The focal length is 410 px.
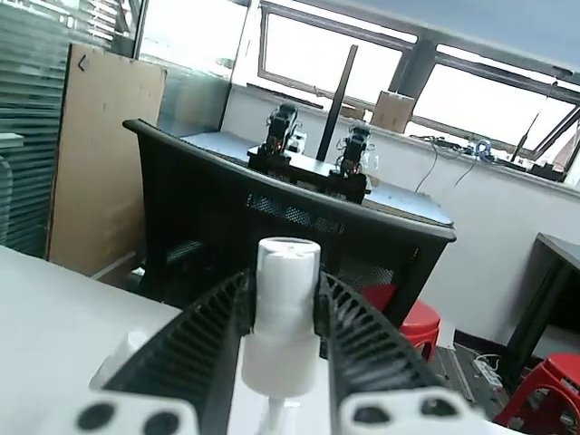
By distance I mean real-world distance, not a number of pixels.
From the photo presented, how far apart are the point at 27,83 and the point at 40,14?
158mm

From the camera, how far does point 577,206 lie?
197.0 centimetres

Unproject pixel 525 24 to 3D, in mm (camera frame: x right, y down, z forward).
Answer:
(1093, -857, 1873)

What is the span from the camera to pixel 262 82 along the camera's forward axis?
2.350m

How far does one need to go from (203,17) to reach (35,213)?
1.056 m

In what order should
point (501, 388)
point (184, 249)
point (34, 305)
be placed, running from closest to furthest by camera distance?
point (34, 305)
point (184, 249)
point (501, 388)

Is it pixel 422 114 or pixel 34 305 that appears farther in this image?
pixel 422 114

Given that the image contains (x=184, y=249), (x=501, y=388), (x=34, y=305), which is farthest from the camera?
(x=501, y=388)

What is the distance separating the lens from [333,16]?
2.176 meters

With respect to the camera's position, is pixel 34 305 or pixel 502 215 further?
pixel 502 215

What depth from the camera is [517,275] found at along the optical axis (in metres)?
2.097

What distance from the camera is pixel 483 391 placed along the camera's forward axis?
1912 millimetres

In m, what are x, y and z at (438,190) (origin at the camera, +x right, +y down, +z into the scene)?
(0.783, -0.110, 2.107)

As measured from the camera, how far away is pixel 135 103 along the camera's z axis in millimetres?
1194

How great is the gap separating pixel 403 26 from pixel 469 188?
86.6 centimetres

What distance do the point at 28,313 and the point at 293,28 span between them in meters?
2.125

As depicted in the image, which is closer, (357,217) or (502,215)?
(357,217)

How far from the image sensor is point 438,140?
215.7 centimetres

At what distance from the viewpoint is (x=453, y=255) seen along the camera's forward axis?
2145 millimetres

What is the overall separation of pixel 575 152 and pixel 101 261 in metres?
2.159

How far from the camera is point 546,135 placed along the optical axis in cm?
211.5

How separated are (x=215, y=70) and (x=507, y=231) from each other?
163.0 cm

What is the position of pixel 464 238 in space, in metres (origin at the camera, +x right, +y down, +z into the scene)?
(0.921, 0.136, 2.118)
